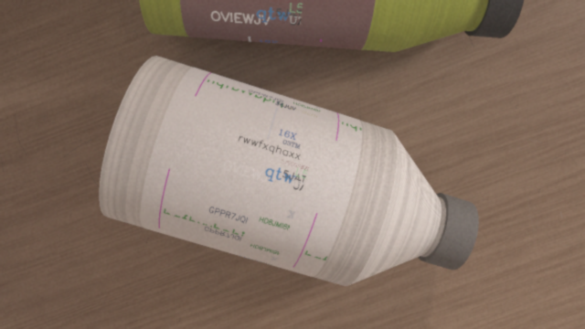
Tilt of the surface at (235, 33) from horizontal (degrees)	70 deg
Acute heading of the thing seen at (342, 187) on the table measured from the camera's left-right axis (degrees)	18 deg
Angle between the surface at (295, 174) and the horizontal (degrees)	16 deg
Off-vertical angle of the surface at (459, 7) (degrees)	58 deg
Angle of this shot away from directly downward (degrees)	9 deg
